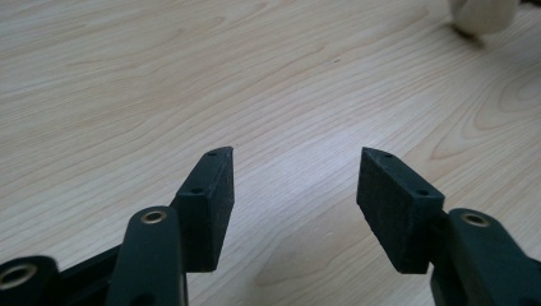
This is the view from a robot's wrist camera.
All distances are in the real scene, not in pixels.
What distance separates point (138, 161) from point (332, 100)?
13.8 cm

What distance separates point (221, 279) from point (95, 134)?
13.0 cm

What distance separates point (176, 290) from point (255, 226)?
10.2 cm

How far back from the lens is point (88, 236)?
14.4 cm

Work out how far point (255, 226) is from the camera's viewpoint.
14.8 cm

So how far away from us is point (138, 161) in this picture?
17.2 cm

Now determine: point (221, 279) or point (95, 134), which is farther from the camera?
point (95, 134)

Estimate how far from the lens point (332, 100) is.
20.3 cm

